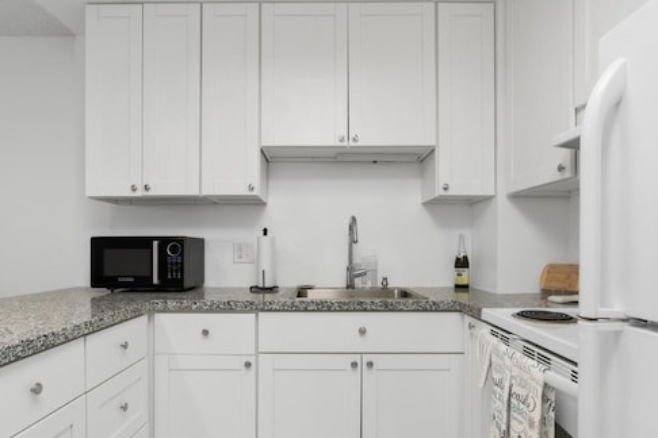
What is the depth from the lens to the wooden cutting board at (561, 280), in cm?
212.5
